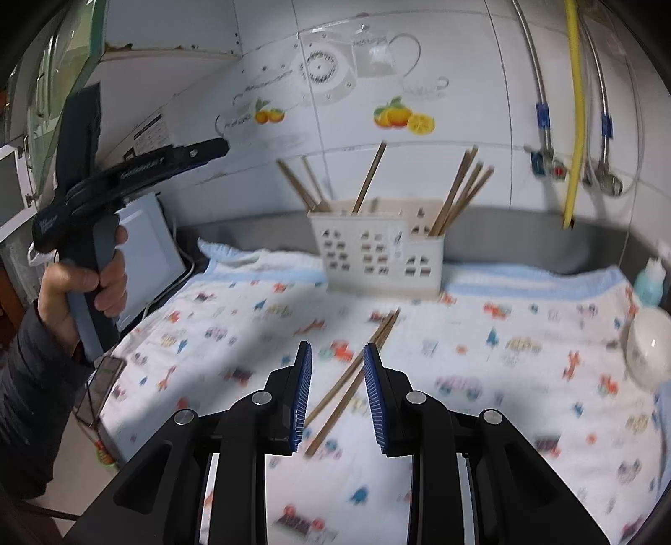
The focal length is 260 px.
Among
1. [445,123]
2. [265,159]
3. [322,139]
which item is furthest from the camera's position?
[265,159]

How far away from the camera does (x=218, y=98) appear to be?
0.39 meters

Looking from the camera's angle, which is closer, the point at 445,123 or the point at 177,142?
the point at 445,123

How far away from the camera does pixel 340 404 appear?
10.28 inches

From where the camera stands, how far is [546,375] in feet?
0.71

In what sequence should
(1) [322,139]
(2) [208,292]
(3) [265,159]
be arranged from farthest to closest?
(2) [208,292]
(3) [265,159]
(1) [322,139]

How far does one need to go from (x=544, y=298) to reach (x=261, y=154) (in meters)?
0.58

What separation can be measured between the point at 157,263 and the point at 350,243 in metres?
0.49

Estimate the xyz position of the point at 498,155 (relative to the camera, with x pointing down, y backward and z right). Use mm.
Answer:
(-211, -318, 266)

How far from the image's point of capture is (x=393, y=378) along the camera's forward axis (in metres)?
0.09

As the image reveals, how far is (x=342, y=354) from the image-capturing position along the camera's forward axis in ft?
1.06

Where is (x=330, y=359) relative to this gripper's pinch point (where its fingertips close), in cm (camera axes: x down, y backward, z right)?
(5.8, -19.0, -0.7)

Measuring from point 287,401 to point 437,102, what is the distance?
43.3 centimetres

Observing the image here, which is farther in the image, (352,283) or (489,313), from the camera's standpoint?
(352,283)

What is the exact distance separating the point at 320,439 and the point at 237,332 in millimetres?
232

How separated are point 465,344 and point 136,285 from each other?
0.67 metres

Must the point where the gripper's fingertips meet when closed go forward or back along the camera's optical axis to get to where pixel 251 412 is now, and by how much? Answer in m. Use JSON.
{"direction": "back", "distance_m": 0.060}

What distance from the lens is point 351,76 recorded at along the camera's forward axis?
1.046 ft

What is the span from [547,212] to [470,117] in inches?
8.36

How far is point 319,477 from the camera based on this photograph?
0.20m

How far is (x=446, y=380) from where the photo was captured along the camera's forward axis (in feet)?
0.85

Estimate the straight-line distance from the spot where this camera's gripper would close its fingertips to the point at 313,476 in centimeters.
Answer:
16.2

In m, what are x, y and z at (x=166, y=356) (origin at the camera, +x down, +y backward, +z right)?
(0.123, -0.365, -0.289)

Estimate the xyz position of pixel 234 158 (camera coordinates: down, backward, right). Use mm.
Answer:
(-269, -471, -211)

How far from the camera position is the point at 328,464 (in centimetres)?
20.5

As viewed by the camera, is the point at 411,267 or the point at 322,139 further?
the point at 322,139

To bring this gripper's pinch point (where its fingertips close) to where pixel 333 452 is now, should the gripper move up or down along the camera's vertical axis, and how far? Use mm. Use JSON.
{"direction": "down", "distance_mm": 127}
